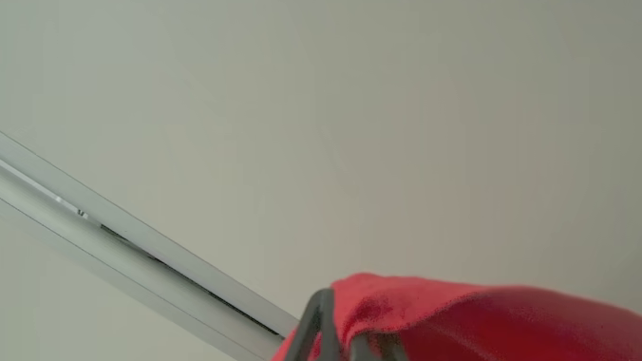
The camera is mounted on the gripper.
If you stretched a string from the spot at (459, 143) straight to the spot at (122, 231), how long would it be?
~28.4 centimeters
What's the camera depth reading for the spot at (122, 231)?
~40.1 centimeters
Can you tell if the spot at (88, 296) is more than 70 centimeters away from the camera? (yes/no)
no
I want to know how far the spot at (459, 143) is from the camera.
~30.9 centimeters
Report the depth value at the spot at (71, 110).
~37.4 centimeters
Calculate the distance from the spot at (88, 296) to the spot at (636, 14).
~46.8 centimeters
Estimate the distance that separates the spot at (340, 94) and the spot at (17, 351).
~42.0 centimeters
